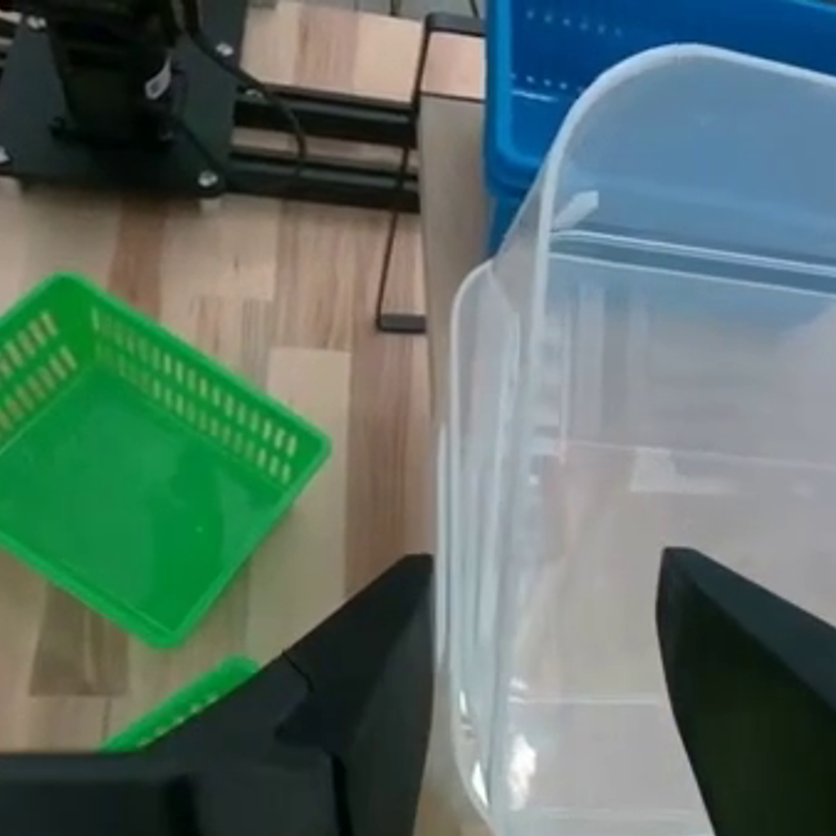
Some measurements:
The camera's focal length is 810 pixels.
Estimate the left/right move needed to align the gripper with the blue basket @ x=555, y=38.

Should be 0.022 m to the right.

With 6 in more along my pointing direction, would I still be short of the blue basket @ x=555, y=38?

yes

